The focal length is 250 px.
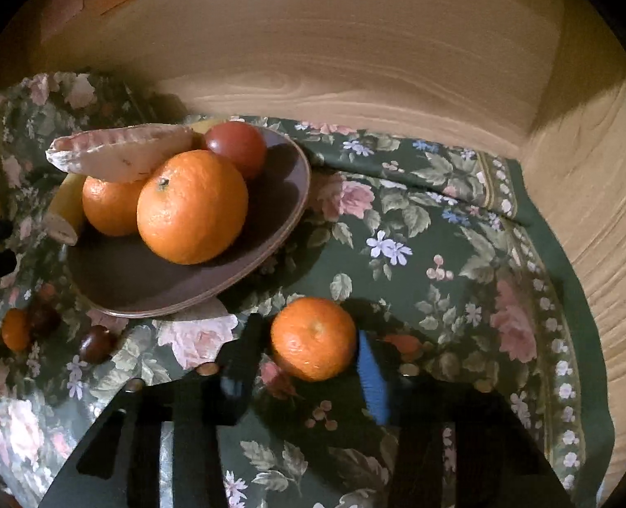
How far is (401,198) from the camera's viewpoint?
18.2 cm

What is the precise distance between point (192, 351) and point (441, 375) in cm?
12.7

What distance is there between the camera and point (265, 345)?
0.103m

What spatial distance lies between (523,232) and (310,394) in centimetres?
22.4

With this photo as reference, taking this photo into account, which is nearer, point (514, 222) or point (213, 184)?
point (213, 184)

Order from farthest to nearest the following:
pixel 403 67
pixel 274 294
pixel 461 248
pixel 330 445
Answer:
1. pixel 403 67
2. pixel 461 248
3. pixel 274 294
4. pixel 330 445

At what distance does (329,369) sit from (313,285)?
2.07 inches

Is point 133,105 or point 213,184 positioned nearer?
point 213,184

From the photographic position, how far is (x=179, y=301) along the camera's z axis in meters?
0.107

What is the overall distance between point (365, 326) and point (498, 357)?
87 mm

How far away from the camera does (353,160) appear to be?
19.8 centimetres

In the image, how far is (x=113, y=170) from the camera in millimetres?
95

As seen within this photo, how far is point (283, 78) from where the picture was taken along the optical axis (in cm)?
21.1

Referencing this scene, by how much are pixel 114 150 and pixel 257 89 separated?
0.187 meters

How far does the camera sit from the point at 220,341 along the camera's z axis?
4.55 inches

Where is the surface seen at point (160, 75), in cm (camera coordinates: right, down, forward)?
(-18.2, -21.8, 20.8)

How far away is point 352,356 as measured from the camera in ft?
0.327

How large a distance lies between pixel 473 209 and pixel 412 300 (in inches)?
4.46

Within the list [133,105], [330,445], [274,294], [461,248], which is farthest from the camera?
[133,105]

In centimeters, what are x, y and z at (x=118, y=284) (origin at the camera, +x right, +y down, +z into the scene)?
(-11.7, 1.7, 12.0)

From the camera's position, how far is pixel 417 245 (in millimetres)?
154

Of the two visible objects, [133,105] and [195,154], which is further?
[133,105]

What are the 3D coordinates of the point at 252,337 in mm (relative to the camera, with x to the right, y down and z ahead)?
(-24, 34, 97)
